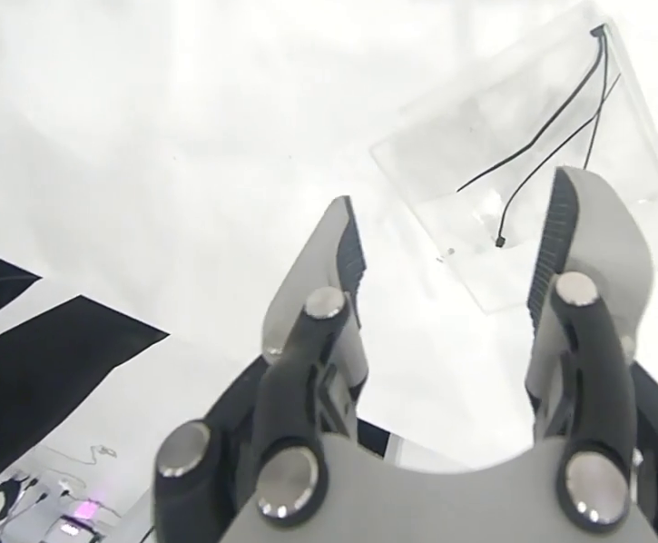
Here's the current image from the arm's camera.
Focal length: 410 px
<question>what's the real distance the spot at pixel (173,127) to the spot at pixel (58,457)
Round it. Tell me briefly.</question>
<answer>They're about 364 centimetres apart.</answer>
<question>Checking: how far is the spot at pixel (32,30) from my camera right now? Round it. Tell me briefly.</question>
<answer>About 24 centimetres from the camera.</answer>
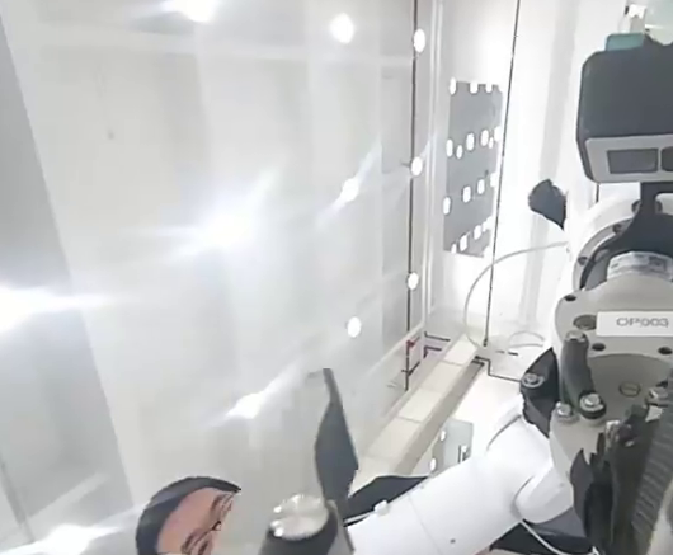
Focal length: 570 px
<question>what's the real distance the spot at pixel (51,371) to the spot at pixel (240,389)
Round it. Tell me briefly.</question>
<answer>They're about 158 centimetres apart.</answer>
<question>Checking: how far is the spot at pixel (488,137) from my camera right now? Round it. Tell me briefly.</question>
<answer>About 772 centimetres from the camera.</answer>
